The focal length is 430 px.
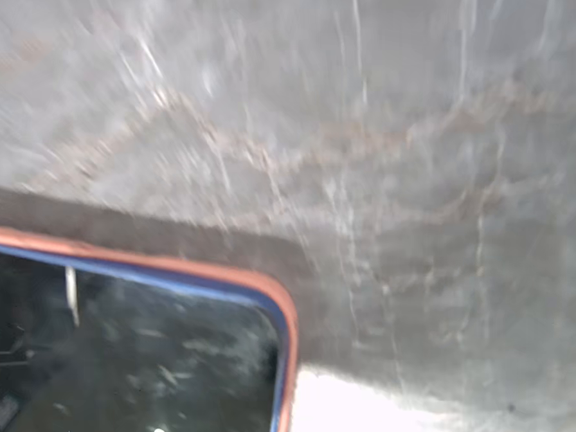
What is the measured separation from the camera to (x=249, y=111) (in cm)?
11.7

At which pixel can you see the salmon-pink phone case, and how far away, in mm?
[292, 353], 122 mm

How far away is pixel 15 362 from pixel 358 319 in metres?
0.11

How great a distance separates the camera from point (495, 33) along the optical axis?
0.350 feet

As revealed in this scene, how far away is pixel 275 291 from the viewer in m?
0.12

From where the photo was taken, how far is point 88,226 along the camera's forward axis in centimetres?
12.8

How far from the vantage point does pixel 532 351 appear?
0.375 feet

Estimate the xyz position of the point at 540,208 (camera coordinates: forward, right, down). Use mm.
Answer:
(110, 57, -1)

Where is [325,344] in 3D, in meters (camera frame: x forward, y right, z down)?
(0.122, 0.010, 0.034)

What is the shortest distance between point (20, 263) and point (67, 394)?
0.139 feet

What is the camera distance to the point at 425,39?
4.27 inches

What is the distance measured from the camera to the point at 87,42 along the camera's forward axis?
0.12m

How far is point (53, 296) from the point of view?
0.405ft

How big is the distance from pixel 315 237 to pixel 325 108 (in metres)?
0.03
